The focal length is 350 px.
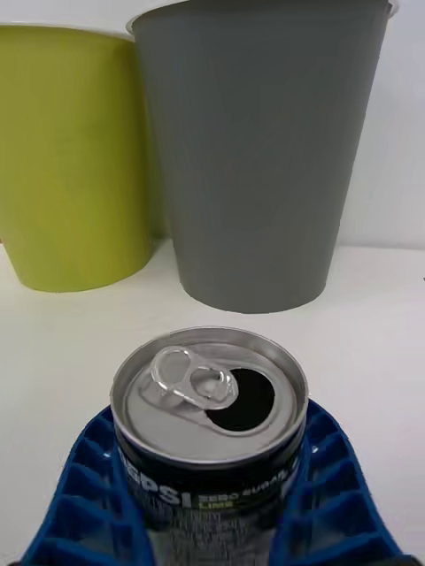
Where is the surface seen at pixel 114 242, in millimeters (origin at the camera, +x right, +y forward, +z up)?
(-100, 370, 46)

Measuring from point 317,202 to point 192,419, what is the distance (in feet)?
0.754

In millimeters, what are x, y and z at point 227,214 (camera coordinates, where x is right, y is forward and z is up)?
(14, 276, 56)

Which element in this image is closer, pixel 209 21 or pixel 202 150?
pixel 209 21

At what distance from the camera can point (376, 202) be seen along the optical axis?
1.396ft

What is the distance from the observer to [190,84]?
0.758 feet

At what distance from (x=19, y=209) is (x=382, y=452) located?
0.347 meters

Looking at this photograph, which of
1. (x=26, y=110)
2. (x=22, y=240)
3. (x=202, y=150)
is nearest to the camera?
(x=202, y=150)

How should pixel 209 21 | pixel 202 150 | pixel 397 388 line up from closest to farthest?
pixel 209 21, pixel 397 388, pixel 202 150

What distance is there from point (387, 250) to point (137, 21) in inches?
14.37

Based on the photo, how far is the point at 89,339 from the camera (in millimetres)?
296

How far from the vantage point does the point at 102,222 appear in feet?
1.148

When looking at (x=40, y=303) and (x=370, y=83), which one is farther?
(x=40, y=303)

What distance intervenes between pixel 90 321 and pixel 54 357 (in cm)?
5.4

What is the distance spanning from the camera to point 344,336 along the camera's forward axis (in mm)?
282

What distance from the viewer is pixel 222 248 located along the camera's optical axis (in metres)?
0.293

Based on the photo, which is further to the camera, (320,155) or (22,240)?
(22,240)

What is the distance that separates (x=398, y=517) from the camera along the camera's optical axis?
0.158m

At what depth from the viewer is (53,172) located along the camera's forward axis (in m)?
0.308

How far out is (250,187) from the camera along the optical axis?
0.857 feet

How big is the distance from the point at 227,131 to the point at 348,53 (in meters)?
0.090

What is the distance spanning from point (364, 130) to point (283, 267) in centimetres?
21.6

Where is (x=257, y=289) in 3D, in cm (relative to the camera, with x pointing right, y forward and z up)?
(4.3, 30.8, -0.4)
